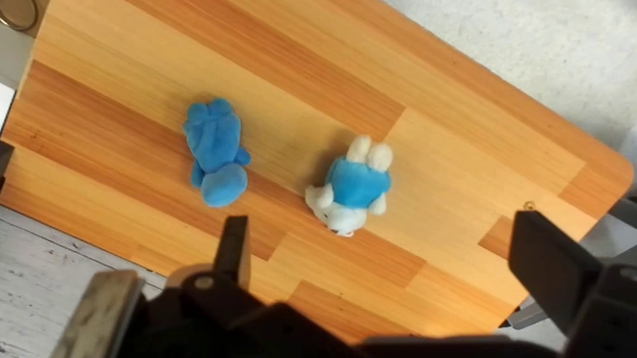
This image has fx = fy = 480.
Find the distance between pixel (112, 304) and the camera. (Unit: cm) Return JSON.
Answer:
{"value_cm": 9.6}
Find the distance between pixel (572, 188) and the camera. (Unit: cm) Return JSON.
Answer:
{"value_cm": 37.1}
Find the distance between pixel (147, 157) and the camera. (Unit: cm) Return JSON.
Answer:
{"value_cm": 33.9}
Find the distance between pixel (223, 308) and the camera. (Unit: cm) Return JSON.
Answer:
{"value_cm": 9.9}
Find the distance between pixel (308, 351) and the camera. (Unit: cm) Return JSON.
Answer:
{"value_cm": 8.2}
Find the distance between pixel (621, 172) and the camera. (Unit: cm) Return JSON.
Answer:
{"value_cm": 36.5}
